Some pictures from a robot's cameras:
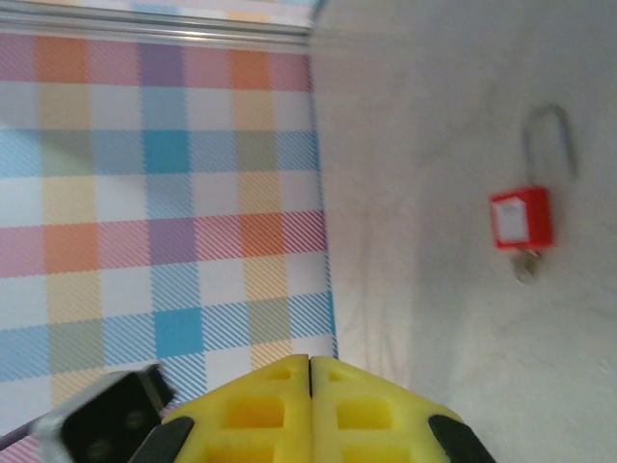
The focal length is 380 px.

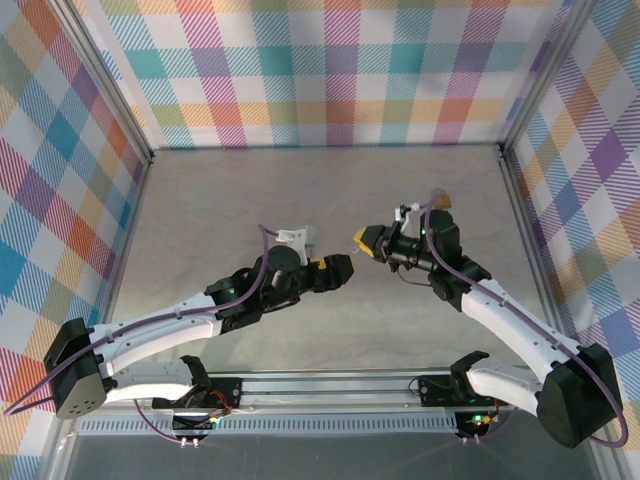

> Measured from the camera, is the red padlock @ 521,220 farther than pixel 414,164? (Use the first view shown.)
Nope
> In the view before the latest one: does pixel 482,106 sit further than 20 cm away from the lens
Yep
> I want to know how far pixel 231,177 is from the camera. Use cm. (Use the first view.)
76.8 cm
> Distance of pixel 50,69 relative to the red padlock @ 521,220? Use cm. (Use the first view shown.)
80.5 cm
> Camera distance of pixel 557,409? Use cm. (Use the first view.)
28.5 cm
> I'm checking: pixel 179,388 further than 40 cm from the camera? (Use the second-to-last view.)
Yep
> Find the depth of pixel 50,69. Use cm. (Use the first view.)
69.1 cm
